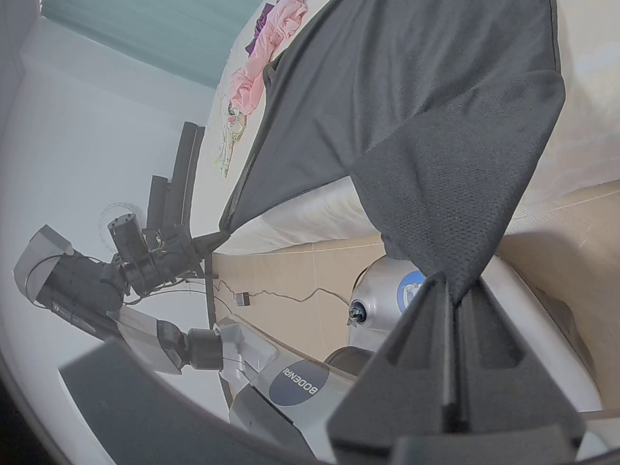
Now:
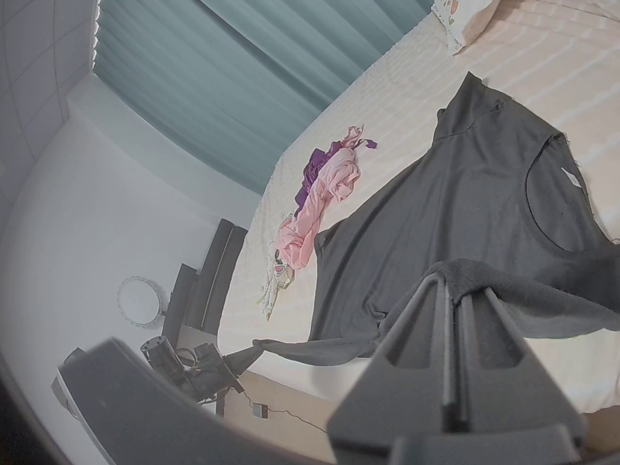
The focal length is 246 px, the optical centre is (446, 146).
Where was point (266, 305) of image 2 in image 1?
[223, 162]
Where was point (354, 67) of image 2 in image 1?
out of view
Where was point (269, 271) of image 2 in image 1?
[223, 127]
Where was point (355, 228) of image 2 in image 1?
[297, 46]
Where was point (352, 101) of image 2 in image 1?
out of view
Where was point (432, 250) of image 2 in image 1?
[364, 29]
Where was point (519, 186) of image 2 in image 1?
out of view
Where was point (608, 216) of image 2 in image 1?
out of view
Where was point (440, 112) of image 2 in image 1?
out of view
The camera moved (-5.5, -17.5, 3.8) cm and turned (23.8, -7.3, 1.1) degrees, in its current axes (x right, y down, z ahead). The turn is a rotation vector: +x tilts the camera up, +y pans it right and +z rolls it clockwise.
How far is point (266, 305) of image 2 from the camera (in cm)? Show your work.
Same point in image 1: (223, 162)
Lens distortion: too large to triangulate
Depth ≈ 58.1 cm
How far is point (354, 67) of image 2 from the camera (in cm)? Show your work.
Same point in image 1: out of view, so can't triangulate
Depth ≈ 167.4 cm
